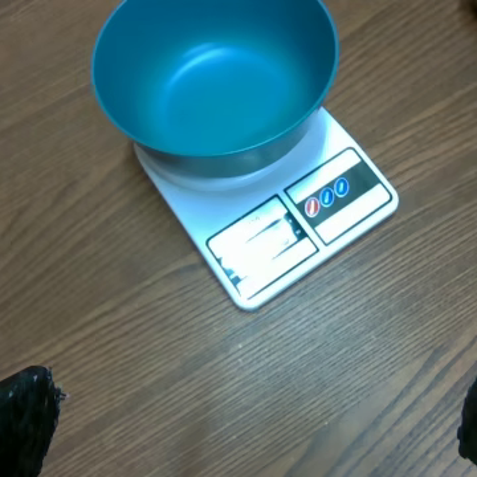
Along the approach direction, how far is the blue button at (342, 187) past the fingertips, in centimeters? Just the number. 25.0
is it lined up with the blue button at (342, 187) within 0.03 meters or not nope
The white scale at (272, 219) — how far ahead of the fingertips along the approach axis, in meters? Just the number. 0.232
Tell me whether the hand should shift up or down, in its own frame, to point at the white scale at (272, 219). down
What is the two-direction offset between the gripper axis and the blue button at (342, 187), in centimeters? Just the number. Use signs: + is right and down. [6.0, 4.0]
